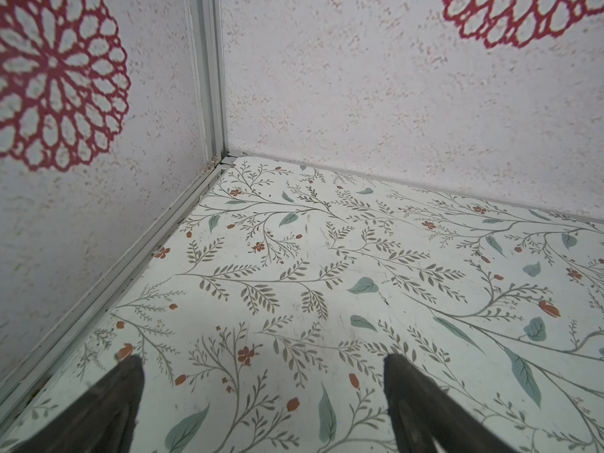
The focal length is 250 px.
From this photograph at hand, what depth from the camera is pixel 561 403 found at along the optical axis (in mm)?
218

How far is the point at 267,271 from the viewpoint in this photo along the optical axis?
26.7cm

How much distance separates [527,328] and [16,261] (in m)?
0.461

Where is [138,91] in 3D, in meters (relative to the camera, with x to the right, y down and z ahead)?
(-0.200, -0.155, 0.283)

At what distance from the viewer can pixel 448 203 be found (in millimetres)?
396

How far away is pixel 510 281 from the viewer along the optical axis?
0.987 feet

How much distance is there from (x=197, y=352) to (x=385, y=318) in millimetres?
169

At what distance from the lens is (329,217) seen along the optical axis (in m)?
0.345

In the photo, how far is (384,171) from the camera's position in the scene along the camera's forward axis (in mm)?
463

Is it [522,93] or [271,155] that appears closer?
[522,93]

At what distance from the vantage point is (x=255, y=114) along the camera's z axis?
444 millimetres

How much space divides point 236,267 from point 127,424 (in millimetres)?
192

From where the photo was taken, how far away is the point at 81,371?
17.4 cm

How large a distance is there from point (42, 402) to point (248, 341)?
5.95 inches

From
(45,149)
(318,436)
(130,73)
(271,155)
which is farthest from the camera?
(271,155)

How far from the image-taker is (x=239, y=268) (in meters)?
0.265

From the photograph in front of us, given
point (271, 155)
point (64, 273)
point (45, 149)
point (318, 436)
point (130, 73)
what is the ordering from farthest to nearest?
point (271, 155) → point (130, 73) → point (64, 273) → point (45, 149) → point (318, 436)

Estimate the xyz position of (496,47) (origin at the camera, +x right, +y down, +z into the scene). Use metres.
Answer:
(0.234, -0.205, 0.346)

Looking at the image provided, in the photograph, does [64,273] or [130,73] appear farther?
[130,73]

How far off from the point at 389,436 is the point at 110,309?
242mm

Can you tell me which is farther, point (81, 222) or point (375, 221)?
point (375, 221)

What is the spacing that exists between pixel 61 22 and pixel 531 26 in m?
0.487

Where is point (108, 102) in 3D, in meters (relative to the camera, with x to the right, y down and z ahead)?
(-0.210, -0.126, 0.247)
